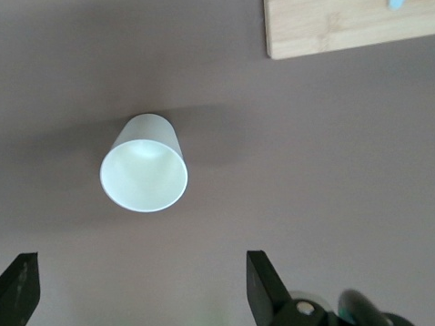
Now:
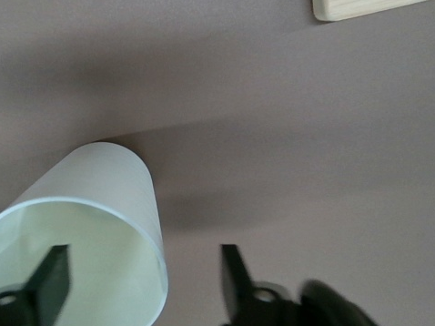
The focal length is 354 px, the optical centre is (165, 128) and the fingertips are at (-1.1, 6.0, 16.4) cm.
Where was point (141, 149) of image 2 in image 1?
[169, 118]
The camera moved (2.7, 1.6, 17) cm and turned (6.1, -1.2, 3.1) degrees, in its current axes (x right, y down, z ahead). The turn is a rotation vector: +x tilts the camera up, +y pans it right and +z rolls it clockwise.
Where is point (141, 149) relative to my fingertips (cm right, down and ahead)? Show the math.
In image 1: (169, 118)
Lens distortion: small
Without the rotation = (169, 118) rotated by (-6.1, 1.2, -3.1) degrees = (177, 155)
Disparity in x = 177 - 141 = 36 px
Pixels from centre = 177 - 165 = 12 px
Depth = (focal length * move right - pixels from centre * move ahead) / disparity = (354 * 2.7 - 12 * 17) / 36 = (955.8 - 204) / 36 = 751.8 / 36 = 20.9 cm
Right of the camera = (x - centre x) * depth / focal length = (141 - 165) * 20.9 / 354 = -1.4 cm
Down from the camera = (y - centre y) * depth / focal length = (149 - 128) * 20.9 / 354 = 1.2 cm
Offset = (right, down, depth) - fingertips = (-1.4, 1.2, 20.9) - (-1.1, 6.0, 16.4) = (-0.3, -4.8, 4.5) cm
Between the fingers? no
